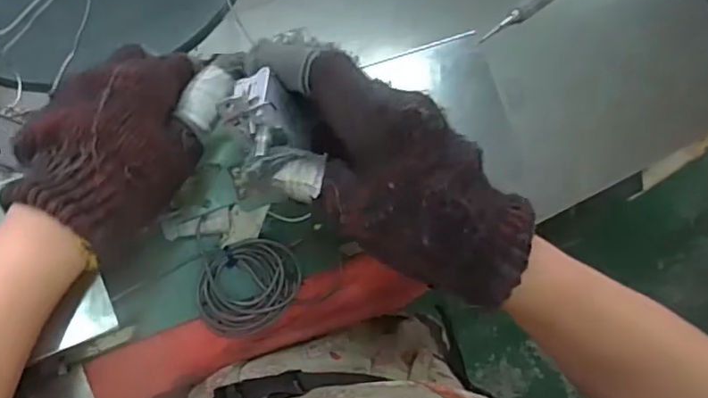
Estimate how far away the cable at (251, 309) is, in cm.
45.0
